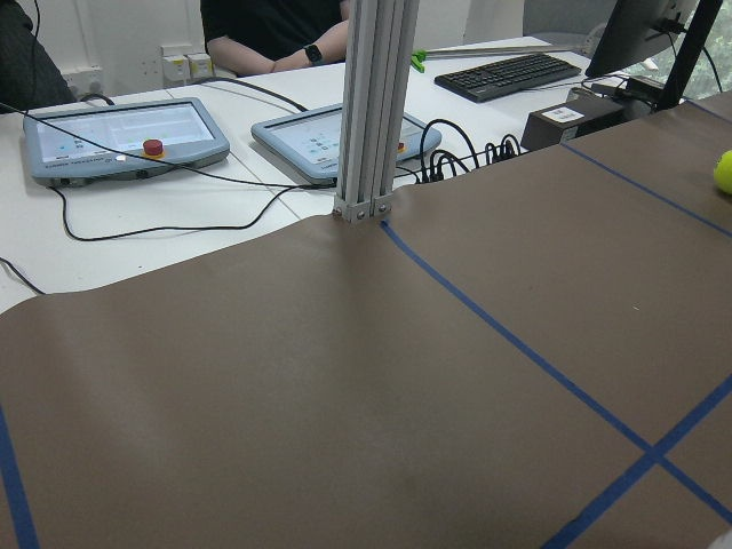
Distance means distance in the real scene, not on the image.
What is the direct line distance between point (321,522) and point (121,391)?
around 18.8 centimeters
I'm trying to figure out if point (24,231) or point (394,145) is closer to the camera. Which?
point (394,145)
What is the distance between the camera and point (121,391)?
around 41.4 centimeters
Between point (394,145) and point (24,231), what's the distance?
around 52.0 centimeters
